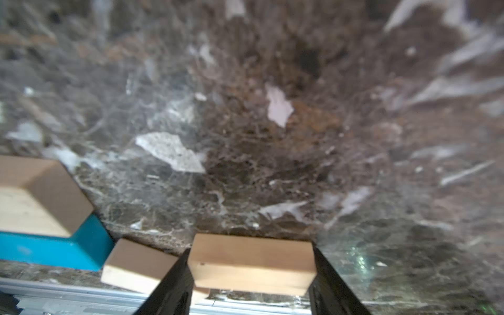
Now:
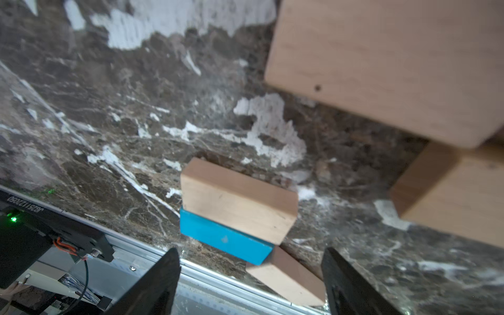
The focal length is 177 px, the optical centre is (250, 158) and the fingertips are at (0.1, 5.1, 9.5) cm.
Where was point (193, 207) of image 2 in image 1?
out of view
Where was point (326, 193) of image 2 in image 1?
[82, 148]
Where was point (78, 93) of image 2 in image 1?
out of view
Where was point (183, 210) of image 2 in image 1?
out of view
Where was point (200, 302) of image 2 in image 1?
out of view
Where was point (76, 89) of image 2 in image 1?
out of view
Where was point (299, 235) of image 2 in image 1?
[129, 219]
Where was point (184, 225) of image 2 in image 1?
out of view
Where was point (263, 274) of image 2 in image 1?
[115, 279]
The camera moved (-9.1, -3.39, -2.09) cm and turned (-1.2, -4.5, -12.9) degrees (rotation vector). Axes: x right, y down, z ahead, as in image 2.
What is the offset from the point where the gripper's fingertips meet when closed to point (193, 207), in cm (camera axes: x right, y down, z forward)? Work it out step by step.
Same point in image 1: out of view, so can't triangulate
Estimated depth ≈ 10.0 cm
Right of the camera ≈ -3.2 cm
Down from the camera ≈ 2.6 cm
From the fingertips = (right, down, depth) - fingertips = (-3.2, 2.6, 10.0) - (0.1, 5.1, 9.5) = (-3.3, -2.5, 0.5) cm
Would closing now pinch that exact spot? no
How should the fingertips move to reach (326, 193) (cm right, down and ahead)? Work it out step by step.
Same point in image 1: (82, 148)
Lens distortion: small
Corrected for the turn = (82, 148) rotated by (1.2, 4.5, 12.9) degrees = (112, 112)
Shift in x = 112 - 326 = -214 px
Pixels from centre = 112 - 250 = -138 px
Depth = (focal length * move right - pixels from centre * move ahead) / shift = (177 * (-9.1) - (-138) * (-2.09)) / (-214) = (-1610.7 - 288.42) / (-214) = -1899.12 / (-214) = 8.9 cm
Right of the camera ≈ 3.8 cm
Down from the camera ≈ 1.6 cm
From the fingertips = (right, down, depth) - fingertips = (3.8, 1.6, 8.9) - (0.1, 5.1, 9.5) = (3.7, -3.5, -0.6) cm
Would closing now pinch that exact spot? no
